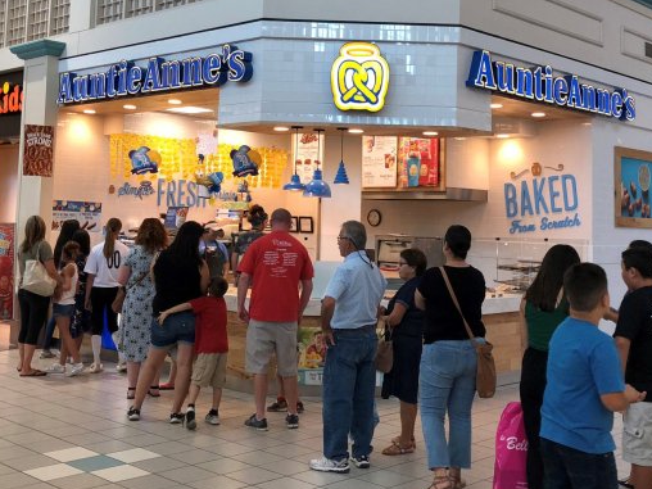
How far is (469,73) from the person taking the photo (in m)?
8.90

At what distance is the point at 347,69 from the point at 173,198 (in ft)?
14.5

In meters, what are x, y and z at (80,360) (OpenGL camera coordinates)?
(-2.88, -1.35, -8.94)

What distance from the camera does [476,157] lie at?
1161cm

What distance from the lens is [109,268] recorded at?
8.60 meters

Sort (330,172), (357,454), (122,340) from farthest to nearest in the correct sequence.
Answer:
(330,172)
(122,340)
(357,454)

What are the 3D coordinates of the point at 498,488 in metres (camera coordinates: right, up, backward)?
(1.03, -1.45, -4.64)

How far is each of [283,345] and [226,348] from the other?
0.55 meters

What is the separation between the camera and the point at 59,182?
10941 mm

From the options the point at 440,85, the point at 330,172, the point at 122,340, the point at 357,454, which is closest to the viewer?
the point at 357,454

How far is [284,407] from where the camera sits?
740 cm

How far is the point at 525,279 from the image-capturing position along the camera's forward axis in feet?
33.9

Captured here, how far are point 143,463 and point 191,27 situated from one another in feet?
19.5

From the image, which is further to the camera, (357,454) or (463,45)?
(463,45)

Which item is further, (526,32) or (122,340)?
(526,32)

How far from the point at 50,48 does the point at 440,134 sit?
19.0ft

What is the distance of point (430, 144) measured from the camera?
11.4 metres

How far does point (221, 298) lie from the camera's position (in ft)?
21.7

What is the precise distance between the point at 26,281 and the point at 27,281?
2cm

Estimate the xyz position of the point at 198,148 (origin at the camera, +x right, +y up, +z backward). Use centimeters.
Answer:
(-200, 151, -1194)

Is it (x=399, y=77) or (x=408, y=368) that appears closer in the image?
(x=408, y=368)

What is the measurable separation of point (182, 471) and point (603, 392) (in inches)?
124

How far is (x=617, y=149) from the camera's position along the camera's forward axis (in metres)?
11.2
